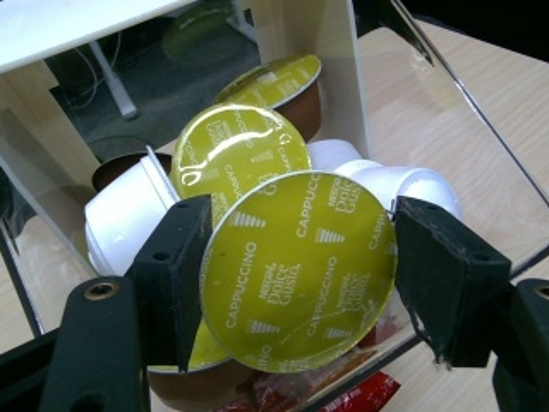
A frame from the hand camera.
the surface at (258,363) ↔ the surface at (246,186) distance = 6.8cm.
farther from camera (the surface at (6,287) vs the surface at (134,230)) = The surface at (6,287).
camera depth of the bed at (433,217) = Not in view.
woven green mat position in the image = Not visible.
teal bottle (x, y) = Not visible.
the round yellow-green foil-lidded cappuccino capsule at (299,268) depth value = 8.0cm.
